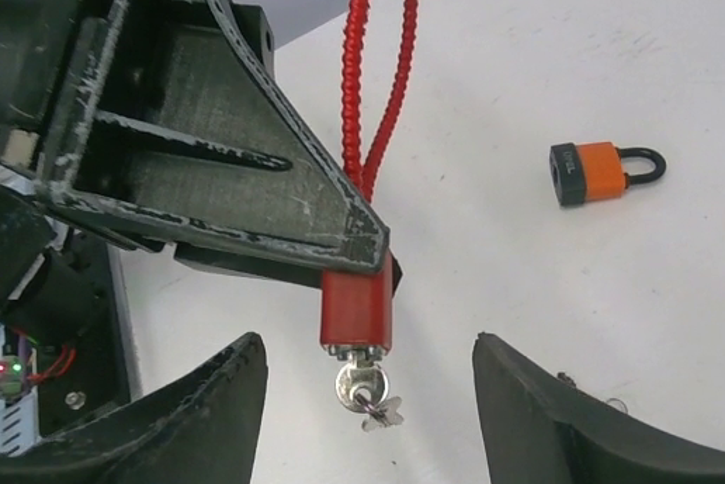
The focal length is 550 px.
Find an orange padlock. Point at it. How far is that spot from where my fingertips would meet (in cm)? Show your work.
Where the fingertips would meet: at (370, 346), depth ~ 14.9 cm
Orange padlock: at (588, 172), depth ~ 36.1 cm
Forward = object depth - fingertip depth = 36.1 - 14.9 = 21.2 cm
Right of the fingertips ~ 14.2 cm
Down from the fingertips ~ -9.0 cm
Total distance = sqrt(forward**2 + right**2 + down**2) = sqrt(21.2**2 + 14.2**2 + (-9.0)**2) = 27.1 cm
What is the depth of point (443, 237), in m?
0.392
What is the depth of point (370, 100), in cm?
50.1
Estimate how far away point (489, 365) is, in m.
0.135
